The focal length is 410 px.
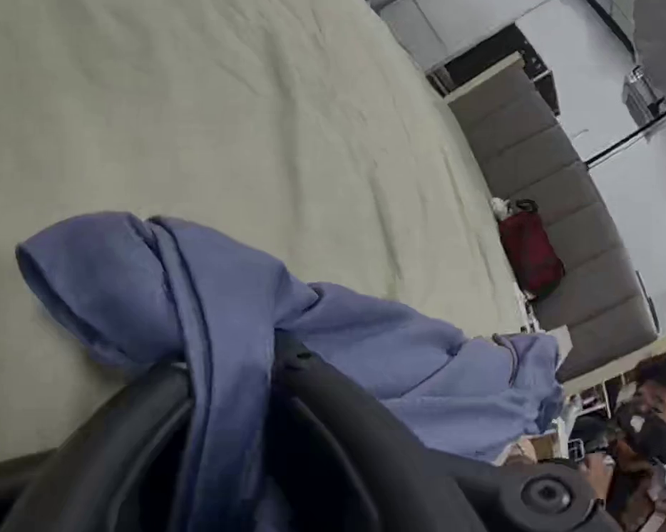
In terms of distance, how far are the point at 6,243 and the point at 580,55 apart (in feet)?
25.953

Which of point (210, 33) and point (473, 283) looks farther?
point (473, 283)

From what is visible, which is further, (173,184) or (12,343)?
(173,184)

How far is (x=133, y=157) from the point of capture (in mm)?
127

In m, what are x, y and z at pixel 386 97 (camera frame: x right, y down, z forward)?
(0.084, -0.234, 0.545)

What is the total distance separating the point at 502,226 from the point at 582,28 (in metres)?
7.203

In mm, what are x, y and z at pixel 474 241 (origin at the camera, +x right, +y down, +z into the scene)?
(247, -33, 693)

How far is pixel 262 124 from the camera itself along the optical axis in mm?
214

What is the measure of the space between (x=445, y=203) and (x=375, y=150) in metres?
0.236

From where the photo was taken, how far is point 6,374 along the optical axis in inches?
2.89

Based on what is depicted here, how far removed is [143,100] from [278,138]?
0.317 feet

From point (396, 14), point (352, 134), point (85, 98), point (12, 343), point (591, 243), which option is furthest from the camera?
point (396, 14)

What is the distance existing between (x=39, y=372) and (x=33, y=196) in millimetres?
49

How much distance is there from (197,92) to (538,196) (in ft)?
4.406

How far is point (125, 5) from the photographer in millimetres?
143

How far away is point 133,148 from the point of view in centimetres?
12.8

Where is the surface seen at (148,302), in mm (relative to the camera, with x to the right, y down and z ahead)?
(-38, 9, 80)

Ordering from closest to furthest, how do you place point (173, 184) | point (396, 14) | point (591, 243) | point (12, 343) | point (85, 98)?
point (12, 343) → point (85, 98) → point (173, 184) → point (591, 243) → point (396, 14)

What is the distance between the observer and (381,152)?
0.398m

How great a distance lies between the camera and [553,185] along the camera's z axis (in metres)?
1.246

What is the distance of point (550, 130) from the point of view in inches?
50.38

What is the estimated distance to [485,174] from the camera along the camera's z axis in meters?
1.398

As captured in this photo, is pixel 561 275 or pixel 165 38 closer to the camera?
pixel 165 38
